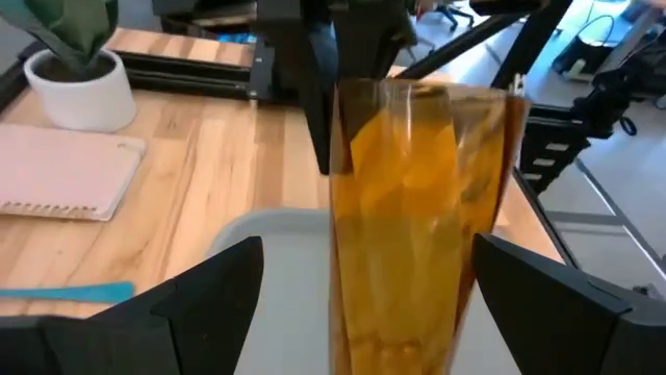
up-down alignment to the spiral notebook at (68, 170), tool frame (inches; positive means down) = 1.9
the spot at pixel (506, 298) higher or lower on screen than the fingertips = lower
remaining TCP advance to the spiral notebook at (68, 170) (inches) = 10.0
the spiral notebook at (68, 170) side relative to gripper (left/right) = left
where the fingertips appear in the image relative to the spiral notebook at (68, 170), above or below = below
